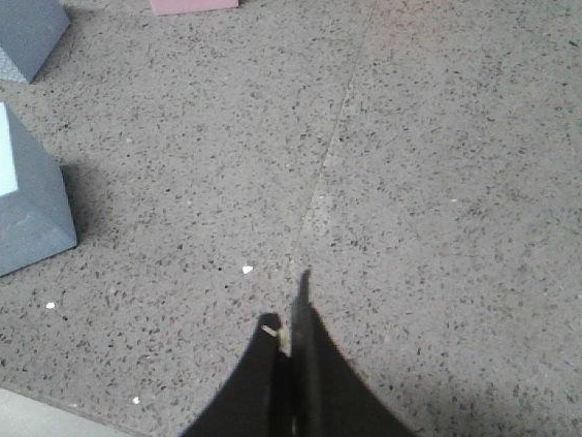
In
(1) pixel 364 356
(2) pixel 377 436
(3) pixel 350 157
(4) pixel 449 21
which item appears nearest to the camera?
(2) pixel 377 436

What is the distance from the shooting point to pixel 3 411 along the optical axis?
0.238m

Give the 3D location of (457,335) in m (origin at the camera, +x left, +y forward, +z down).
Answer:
(-0.075, 0.234, 0.053)

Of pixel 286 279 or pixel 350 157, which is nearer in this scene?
pixel 286 279

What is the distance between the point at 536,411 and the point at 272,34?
26.3 cm

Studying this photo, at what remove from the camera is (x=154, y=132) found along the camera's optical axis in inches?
12.16

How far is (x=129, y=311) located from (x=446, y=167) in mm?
182

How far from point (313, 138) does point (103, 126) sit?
132 mm

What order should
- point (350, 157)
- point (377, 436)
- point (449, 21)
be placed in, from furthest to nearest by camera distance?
point (449, 21) > point (350, 157) > point (377, 436)

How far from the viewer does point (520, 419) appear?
21.5cm

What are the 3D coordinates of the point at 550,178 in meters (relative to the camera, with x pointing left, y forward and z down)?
(-0.134, 0.267, -0.021)

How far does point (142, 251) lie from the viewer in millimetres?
270

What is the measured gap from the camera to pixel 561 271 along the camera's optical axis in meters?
0.244

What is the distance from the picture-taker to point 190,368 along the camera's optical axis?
23.9 centimetres

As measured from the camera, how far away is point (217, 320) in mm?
248

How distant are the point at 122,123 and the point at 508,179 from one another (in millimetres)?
227

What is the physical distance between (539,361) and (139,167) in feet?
0.748

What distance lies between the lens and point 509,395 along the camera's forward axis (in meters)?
0.220

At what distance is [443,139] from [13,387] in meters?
0.253

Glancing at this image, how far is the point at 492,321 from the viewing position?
0.235 m

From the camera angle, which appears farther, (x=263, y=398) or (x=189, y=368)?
(x=189, y=368)

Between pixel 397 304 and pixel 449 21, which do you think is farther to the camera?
pixel 449 21

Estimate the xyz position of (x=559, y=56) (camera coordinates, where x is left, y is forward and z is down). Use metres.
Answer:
(-0.159, 0.306, -0.096)
